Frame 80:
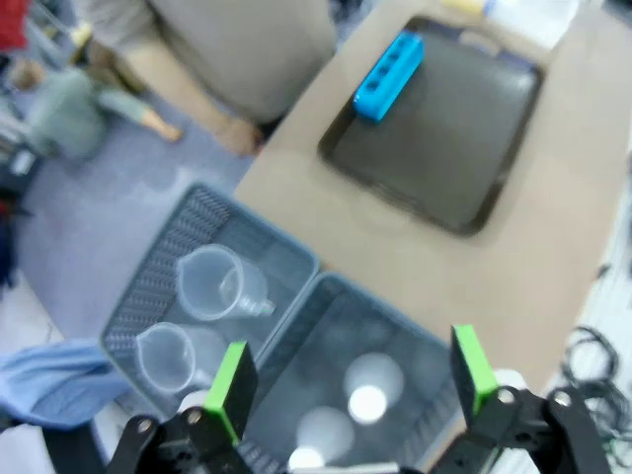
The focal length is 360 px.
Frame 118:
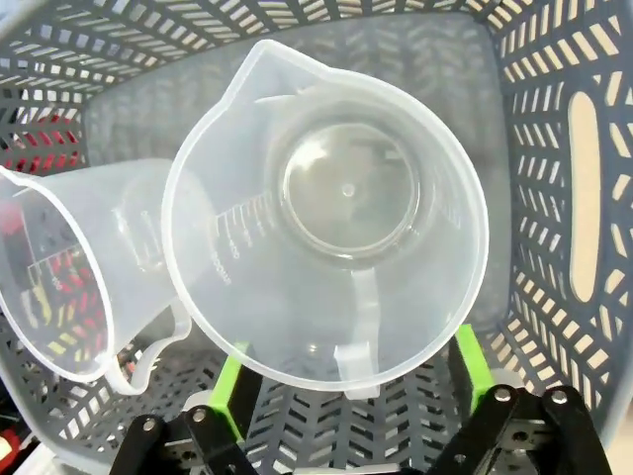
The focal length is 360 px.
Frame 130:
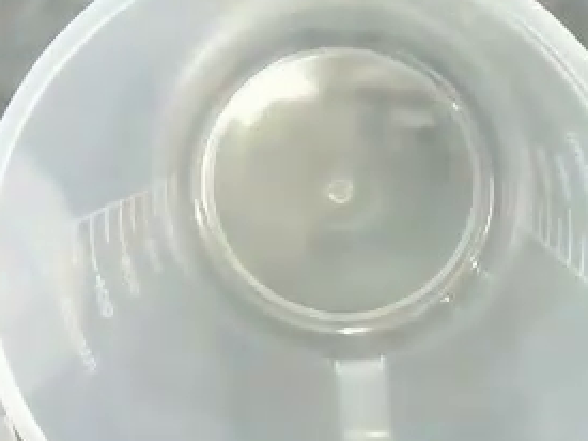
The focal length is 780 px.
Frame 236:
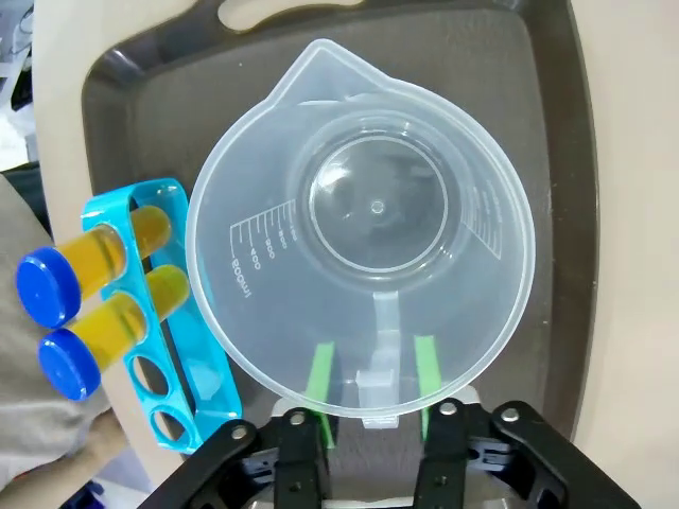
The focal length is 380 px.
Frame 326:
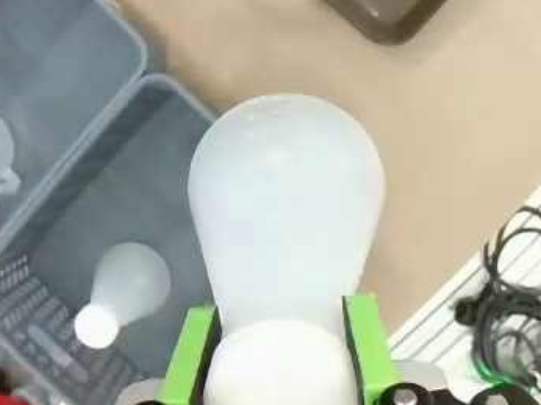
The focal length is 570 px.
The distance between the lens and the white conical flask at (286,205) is 18.3 cm.
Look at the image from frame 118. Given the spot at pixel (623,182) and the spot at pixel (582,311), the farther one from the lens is the spot at pixel (582,311).
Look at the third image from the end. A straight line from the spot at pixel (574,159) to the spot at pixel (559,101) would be 1.3 cm long.
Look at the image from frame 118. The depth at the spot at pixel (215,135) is 10.3 cm.
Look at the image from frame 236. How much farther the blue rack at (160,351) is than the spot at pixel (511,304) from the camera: 9.5 cm.
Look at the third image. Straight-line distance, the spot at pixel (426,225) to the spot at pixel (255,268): 4.7 cm.
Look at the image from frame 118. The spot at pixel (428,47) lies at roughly 17.4 cm from the camera.
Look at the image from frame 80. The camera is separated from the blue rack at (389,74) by 53.1 cm.
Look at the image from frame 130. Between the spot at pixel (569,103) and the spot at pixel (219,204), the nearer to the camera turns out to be the spot at pixel (569,103).
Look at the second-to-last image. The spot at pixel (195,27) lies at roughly 18.2 cm from the camera.
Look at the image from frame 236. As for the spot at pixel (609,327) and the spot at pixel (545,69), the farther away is the spot at pixel (609,327).
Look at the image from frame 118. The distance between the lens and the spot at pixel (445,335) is 10.0 cm.
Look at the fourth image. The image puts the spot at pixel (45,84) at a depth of 22.3 cm.
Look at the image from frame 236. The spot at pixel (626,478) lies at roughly 24.0 cm from the camera.
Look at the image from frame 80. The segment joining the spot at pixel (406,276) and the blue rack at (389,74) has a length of 32.4 cm.
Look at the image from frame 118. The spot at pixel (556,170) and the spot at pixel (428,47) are 9.8 cm apart.
